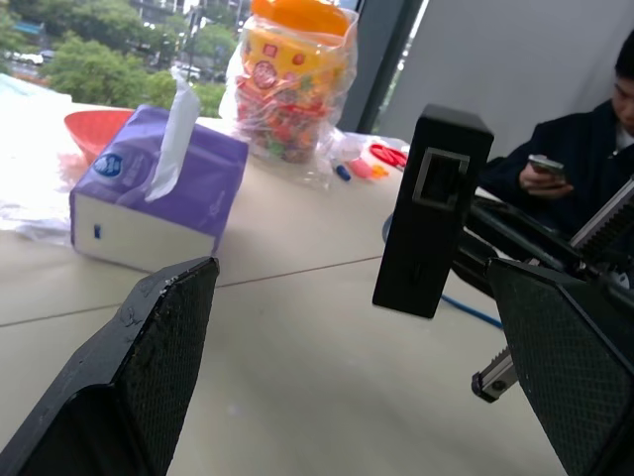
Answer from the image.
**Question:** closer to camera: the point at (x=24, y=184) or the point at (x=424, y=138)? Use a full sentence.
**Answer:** Checking the point at (x=24, y=184) against the point at (x=424, y=138), the one with less depth is the point at (x=424, y=138).

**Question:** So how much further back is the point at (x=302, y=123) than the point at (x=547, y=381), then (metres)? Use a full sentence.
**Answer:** The distance from the camera to the point at (x=302, y=123) exceeds that to the point at (x=547, y=381) by 0.415 m.

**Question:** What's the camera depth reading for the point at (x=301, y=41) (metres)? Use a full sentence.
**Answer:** Measured from the camera, the point at (x=301, y=41) is 0.438 m away.

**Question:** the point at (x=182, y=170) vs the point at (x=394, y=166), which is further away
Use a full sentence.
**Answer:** Of the point at (x=182, y=170) and the point at (x=394, y=166), the one farther from the camera is the point at (x=394, y=166).

